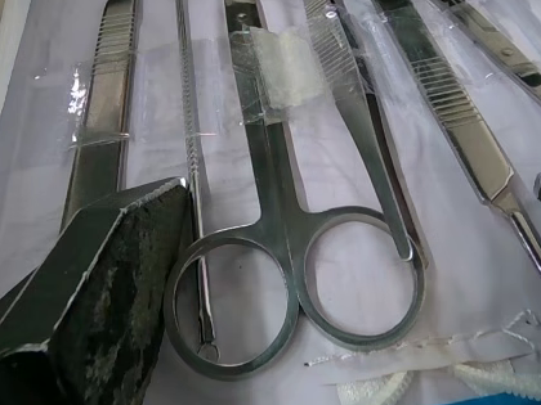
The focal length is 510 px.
(1) Distance of the instruments at (276, 180) from the lens?
(A) 30 mm (B) 57 mm (C) 16 mm (D) 109 mm
Solution: D
(2) How much is the distance from the instruments at (276, 180) to the spot at (351, 22)?
(A) 60 mm (B) 87 mm
Solution: A
(3) Which lies at the greater depth: the spot at (191, 138) or the spot at (351, 22)?
(A) the spot at (191, 138) (B) the spot at (351, 22)
Solution: B
(4) Please tell me the depth of the spot at (7, 163) as seen from the camera.
(A) 116 mm (B) 197 mm (C) 332 mm
Solution: A
(5) Report the depth value at the spot at (85, 129).
(A) 122 mm (B) 1133 mm (C) 256 mm (D) 539 mm
Solution: A
(6) Straight-line distance, the spot at (191, 138) to the spot at (484, 111)?
(A) 70 mm (B) 34 mm
Solution: A
(7) From where this photo was taken, how far away is the spot at (484, 111)?
(A) 57 mm (B) 117 mm (C) 240 mm
Solution: B
